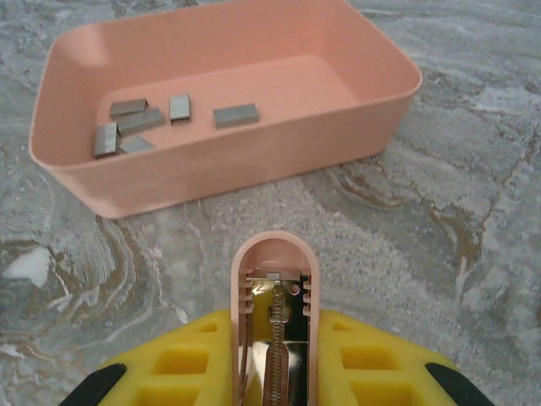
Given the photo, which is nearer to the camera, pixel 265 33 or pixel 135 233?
pixel 135 233

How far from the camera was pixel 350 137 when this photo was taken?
162 mm

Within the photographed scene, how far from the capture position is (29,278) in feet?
0.479

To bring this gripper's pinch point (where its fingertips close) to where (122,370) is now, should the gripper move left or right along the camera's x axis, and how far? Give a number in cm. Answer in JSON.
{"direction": "left", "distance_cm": 3.0}

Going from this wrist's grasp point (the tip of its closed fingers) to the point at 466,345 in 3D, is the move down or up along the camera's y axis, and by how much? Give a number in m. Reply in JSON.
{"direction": "down", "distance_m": 0.018}

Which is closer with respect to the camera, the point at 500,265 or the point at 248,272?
the point at 248,272

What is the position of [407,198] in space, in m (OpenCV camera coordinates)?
(0.069, -0.003, 0.168)

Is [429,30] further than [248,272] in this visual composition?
Yes

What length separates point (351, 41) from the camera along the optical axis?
0.690ft

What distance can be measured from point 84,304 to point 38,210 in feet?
0.218

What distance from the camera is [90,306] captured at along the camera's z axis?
0.137m

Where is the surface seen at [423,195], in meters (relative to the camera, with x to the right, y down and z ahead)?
(0.078, -0.004, 0.168)

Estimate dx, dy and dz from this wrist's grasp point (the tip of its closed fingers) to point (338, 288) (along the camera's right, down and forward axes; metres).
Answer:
(0.027, 0.000, 0.046)

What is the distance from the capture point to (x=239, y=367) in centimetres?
7.9

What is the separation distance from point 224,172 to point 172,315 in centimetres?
6.7

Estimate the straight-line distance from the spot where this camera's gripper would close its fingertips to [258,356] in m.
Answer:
0.011

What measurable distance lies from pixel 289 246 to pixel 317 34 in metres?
0.207

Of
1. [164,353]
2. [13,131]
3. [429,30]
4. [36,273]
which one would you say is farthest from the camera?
[429,30]

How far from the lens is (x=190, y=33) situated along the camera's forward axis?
8.76 inches

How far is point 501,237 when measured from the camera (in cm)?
15.2

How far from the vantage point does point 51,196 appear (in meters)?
0.175

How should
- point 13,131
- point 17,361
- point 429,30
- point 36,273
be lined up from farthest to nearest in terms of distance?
1. point 429,30
2. point 13,131
3. point 36,273
4. point 17,361

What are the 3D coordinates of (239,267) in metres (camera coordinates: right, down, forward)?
(-0.008, 0.016, 0.082)

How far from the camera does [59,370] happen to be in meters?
0.122

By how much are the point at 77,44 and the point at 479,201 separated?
0.812 feet

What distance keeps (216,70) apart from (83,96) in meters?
0.092

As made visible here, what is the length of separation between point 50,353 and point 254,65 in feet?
0.702
